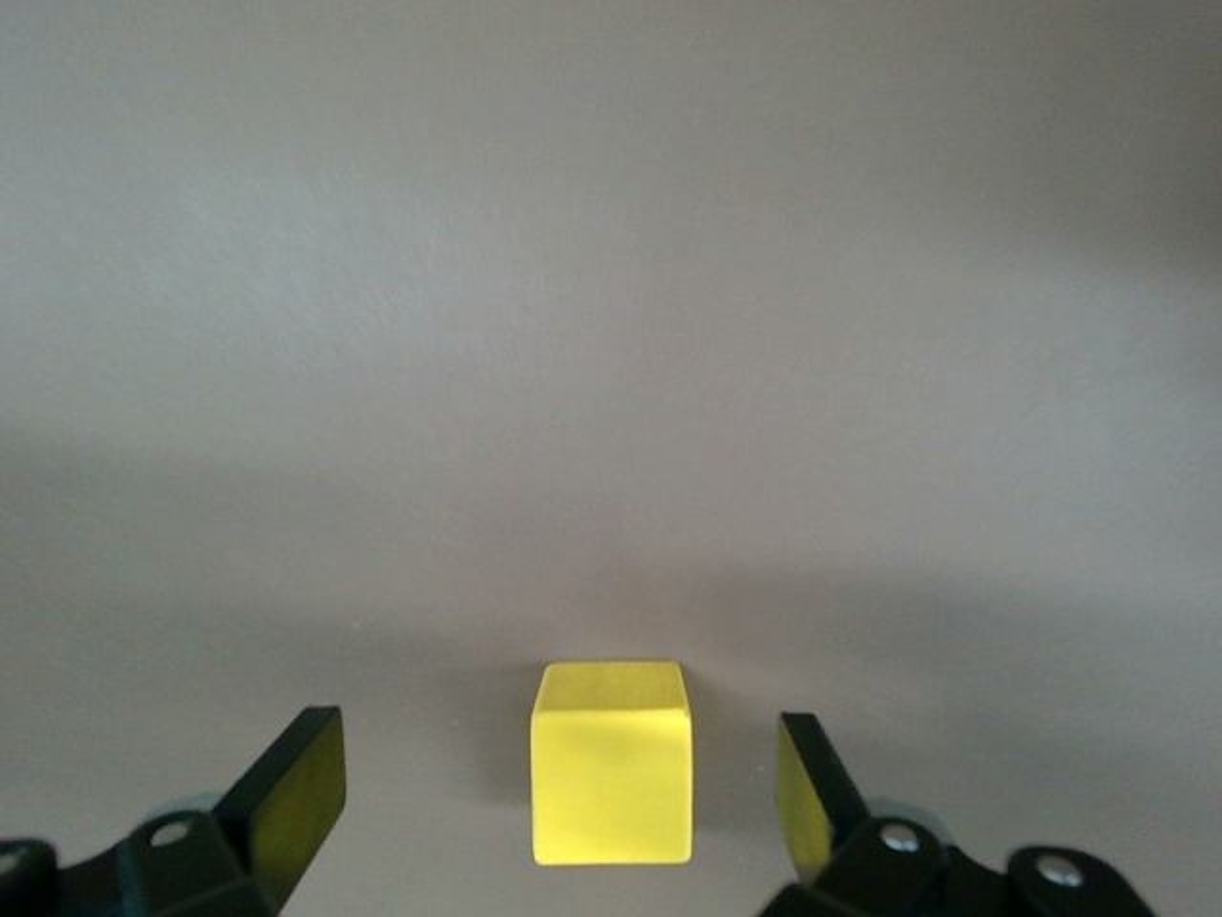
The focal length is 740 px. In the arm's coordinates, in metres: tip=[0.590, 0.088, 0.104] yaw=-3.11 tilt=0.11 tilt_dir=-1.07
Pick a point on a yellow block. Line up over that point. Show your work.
Yellow block: pixel (608, 788)
Going straight down, the gripper lands at: (598, 617)
Gap right in the picture ≈ 0.005 m
Gap up in the picture ≈ -0.042 m
Picture right, in the arm's axes = (cos(yaw), sin(yaw)) = (cos(-3.11), sin(-3.11)) = (-1.000, -0.032)
Picture up, in the arm's axes = (-sin(yaw), cos(yaw)) = (0.032, -1.000)
Move = gap right · picture right + gap up · picture up = 0.005 · (-1.000, -0.032) + (-0.042) · (0.032, -1.000) = (-0.006, 0.042) m
Target = tip + move = (0.590, 0.088) + (-0.006, 0.042) = (0.584, 0.130) m
Length of the move = √((-0.006)² + 0.042²) = 0.042 m
Lined up already (within 0.02 m)? 0.042 ≥ 0.02, so no
